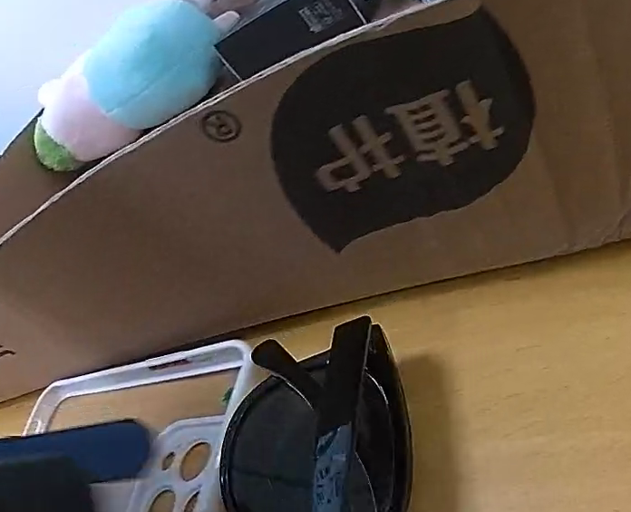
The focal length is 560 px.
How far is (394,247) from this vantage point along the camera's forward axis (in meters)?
0.158

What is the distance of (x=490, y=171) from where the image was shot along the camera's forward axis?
13.3 cm

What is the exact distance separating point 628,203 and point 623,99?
33mm

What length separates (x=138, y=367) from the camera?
219mm

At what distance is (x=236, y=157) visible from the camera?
0.139 metres

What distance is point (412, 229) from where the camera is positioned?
0.498ft

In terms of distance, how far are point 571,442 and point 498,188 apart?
0.065m

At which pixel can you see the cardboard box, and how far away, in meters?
(431, 169), 0.135 meters

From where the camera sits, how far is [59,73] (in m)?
1.016

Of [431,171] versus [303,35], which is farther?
[303,35]

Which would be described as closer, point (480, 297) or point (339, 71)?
point (339, 71)

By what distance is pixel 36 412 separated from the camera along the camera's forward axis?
0.800 ft

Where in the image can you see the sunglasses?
(318, 458)

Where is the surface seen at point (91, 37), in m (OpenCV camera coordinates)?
(-0.418, -0.443, 0.954)

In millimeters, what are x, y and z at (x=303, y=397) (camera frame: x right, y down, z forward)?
(-3, 38, 146)

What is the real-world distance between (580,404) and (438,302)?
5.7 centimetres

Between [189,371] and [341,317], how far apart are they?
0.064 m

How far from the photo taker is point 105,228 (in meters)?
0.162
